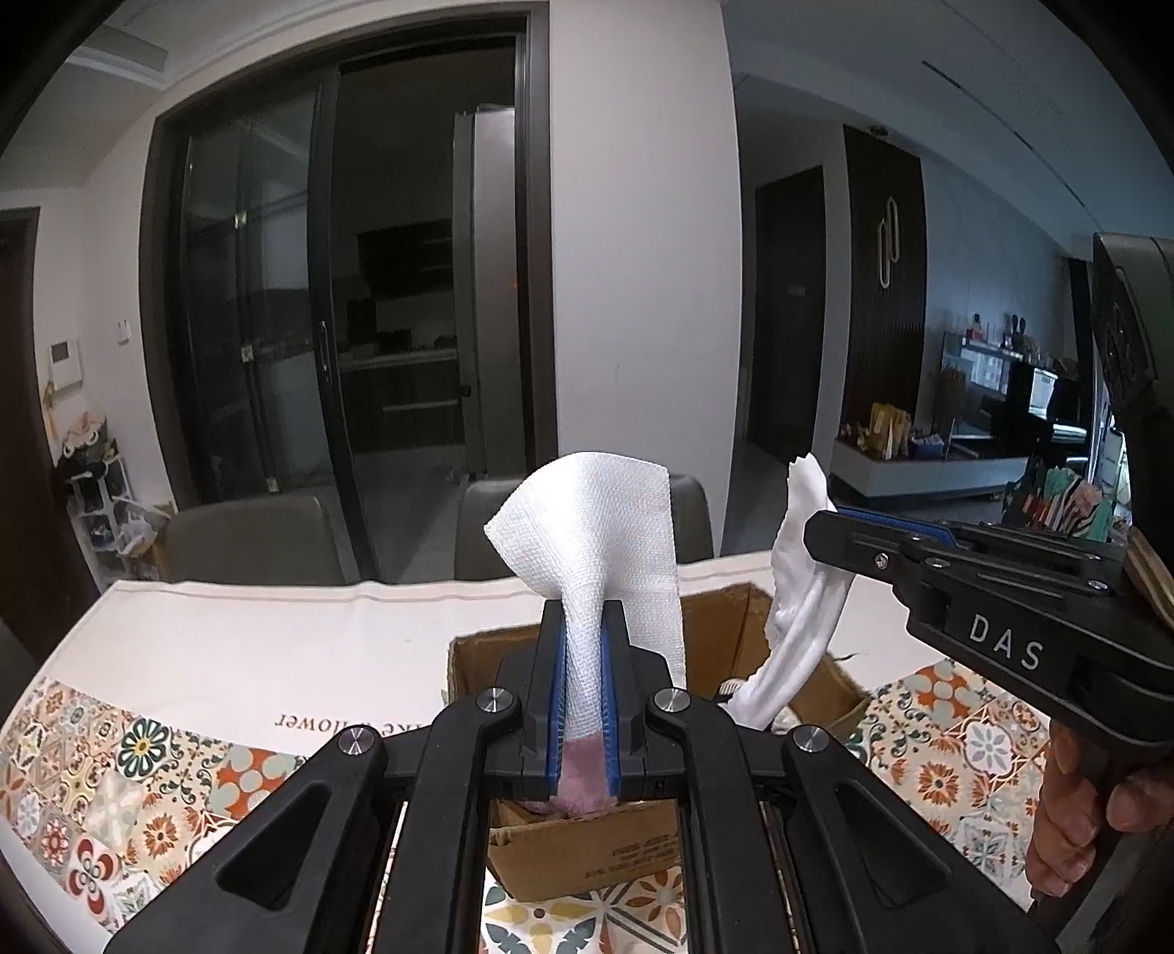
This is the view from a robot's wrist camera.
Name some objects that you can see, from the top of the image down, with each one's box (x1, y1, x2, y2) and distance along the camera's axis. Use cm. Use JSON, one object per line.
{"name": "dark gray chair", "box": [454, 475, 714, 581], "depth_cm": 62.2}
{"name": "dark gray chair", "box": [161, 494, 346, 586], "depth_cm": 58.3}
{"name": "cardboard box", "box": [448, 583, 870, 901], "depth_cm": 17.3}

